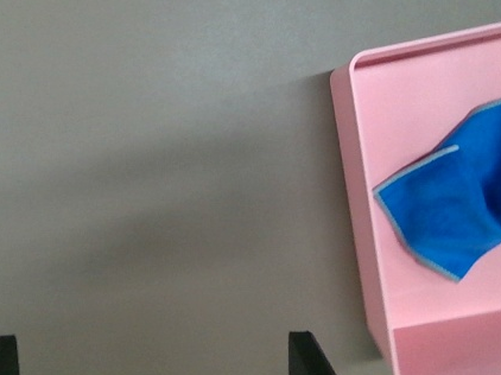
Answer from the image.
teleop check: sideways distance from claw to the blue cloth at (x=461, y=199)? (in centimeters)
right: 29 centimeters

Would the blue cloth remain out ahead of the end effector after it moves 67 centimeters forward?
no

